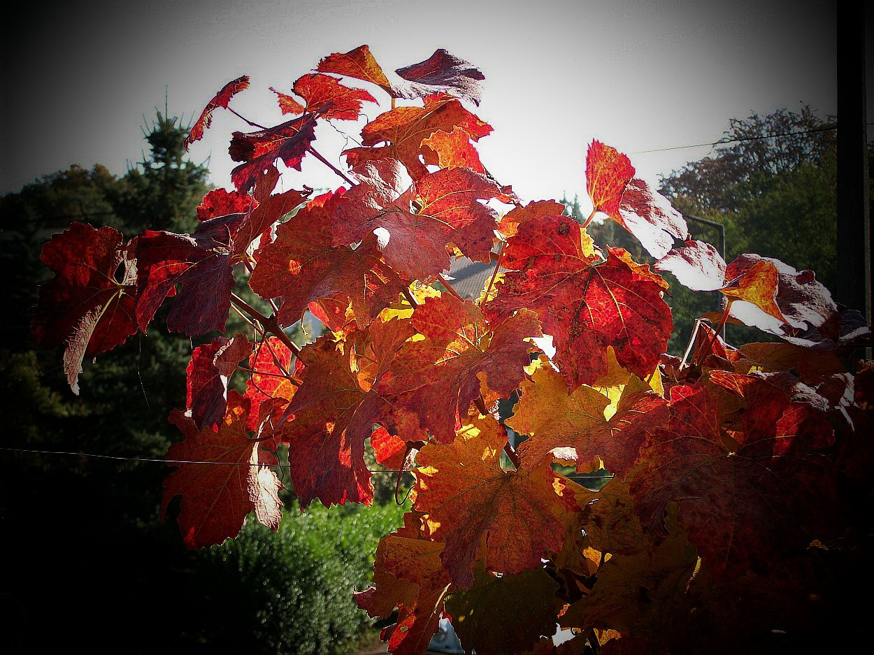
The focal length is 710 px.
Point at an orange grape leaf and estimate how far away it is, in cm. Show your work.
Location: (736, 474)
Edges: (640, 461), (830, 491)
Apparent size = sqrt((830 - 640)^2 + (491 - 461)^2) = 192 px
Actual size: about 12.7 cm
Depth = focal length * actual size / apparent size = 710 * 12.7 / 192 = 47.0 cm
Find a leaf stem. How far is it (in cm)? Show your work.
Location: (266, 322)
Edges: (231, 294), (300, 351)
Apparent size = sqrt((300 - 231)^2 + (351 - 294)^2) = 89 px
Actual size: about 6.6 cm
Depth = focal length * actual size / apparent size = 710 * 6.6 / 89 = 52.7 cm
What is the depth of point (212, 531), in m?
0.555
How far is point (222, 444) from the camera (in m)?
0.563
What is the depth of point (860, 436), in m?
0.467
